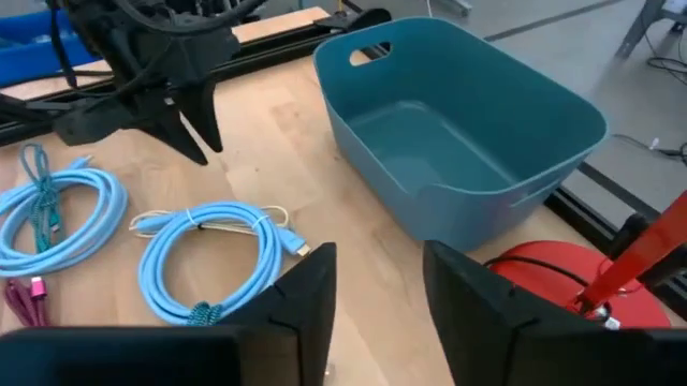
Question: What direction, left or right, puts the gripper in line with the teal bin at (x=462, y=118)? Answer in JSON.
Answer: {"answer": "right"}

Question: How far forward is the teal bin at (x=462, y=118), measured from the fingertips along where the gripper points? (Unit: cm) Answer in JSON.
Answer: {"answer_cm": 36.0}

